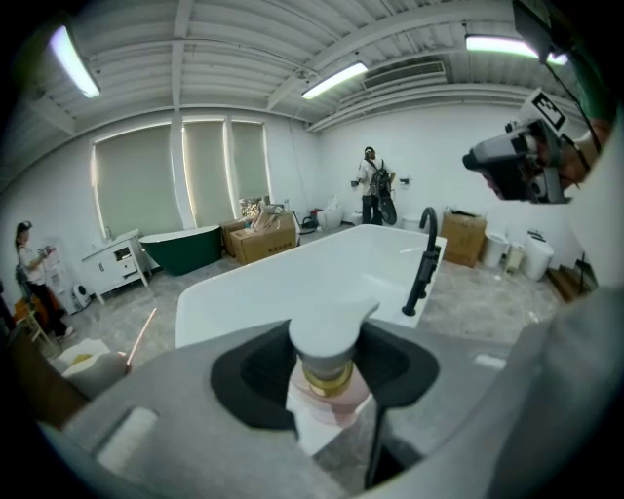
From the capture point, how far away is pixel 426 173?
2.17 meters

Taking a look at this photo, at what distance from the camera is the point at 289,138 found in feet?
10.07

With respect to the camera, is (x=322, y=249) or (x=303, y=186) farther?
(x=303, y=186)

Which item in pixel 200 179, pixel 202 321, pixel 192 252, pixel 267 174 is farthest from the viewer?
pixel 267 174

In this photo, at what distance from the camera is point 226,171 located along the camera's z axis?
2.46m

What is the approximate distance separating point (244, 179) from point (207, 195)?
0.82 metres

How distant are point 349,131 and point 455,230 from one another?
3.08 m

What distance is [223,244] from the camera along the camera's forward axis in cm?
235.5

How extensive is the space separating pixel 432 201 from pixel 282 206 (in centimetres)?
260.7

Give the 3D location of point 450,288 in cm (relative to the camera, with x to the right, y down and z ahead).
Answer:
(130.6, 42.5, 114.5)

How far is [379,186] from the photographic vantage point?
1.94 meters

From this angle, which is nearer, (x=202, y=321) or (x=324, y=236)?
(x=202, y=321)

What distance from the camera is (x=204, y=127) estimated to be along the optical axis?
1890mm

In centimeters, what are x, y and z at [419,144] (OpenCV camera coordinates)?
(183.6, -186.1, 206.5)

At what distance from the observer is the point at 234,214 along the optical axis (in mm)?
2802

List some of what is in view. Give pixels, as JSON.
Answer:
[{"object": "pump bottle", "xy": [327, 381]}]

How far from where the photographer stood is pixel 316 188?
394.2 centimetres

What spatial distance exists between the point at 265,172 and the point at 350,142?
6.892 ft
